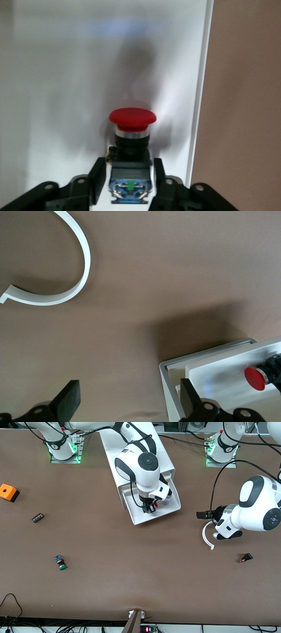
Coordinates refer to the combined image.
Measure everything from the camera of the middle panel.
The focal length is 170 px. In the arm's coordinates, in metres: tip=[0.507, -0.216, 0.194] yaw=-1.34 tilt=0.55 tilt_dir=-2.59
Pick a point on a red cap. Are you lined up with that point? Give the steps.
Red cap: at (255, 378)
Spot straight below the gripper: (115, 292)
Error right in the image ≈ 0.233 m
Error up in the image ≈ -0.130 m
Image right, in the arm's axes = (cos(yaw), sin(yaw)) = (cos(-1.34), sin(-1.34)) = (0.229, -0.973)
Image up, in the arm's axes = (-sin(yaw), cos(yaw)) = (0.973, 0.229)
Move = error right × image right + error up × image up = 0.233 × (0.229, -0.973) + (-0.130) × (0.973, 0.229) = (-0.073, -0.256) m
Target = tip + move = (0.507, -0.216) + (-0.073, -0.256) = (0.434, -0.472) m
Length of the move = √((-0.073)² + (-0.256)²) = 0.266 m
Lined up (within 0.02 m)? 0.266 ≥ 0.02, so no
